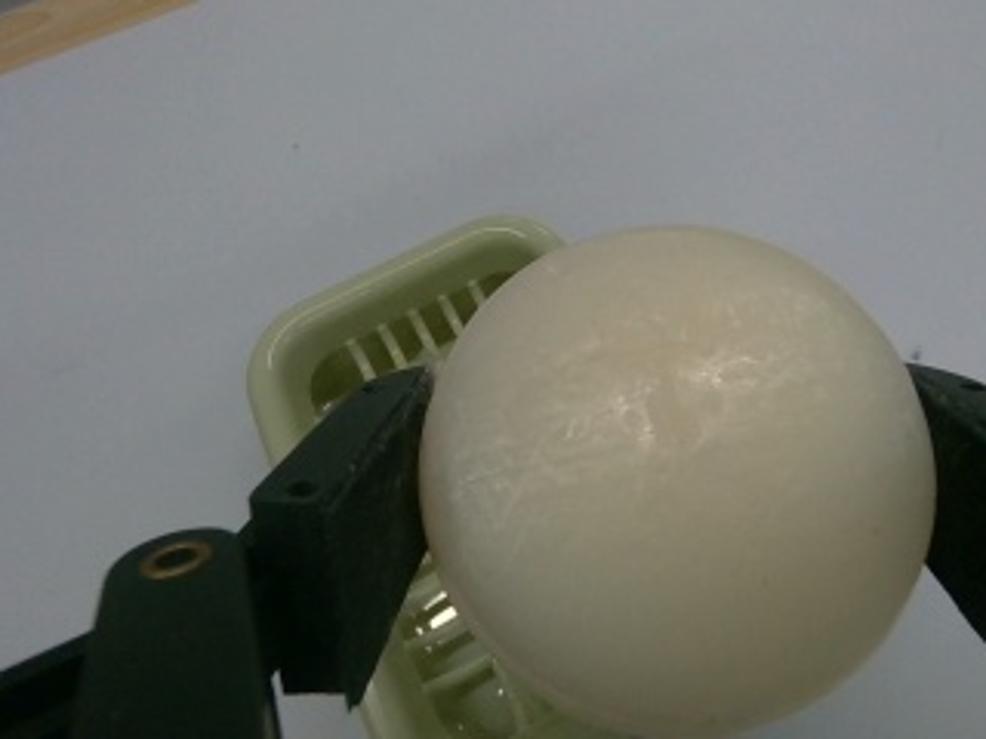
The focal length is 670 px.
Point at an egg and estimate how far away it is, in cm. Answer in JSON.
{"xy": [679, 472], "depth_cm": 7.2}
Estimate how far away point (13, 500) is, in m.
0.181
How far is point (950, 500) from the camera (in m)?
0.084
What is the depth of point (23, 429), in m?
0.189
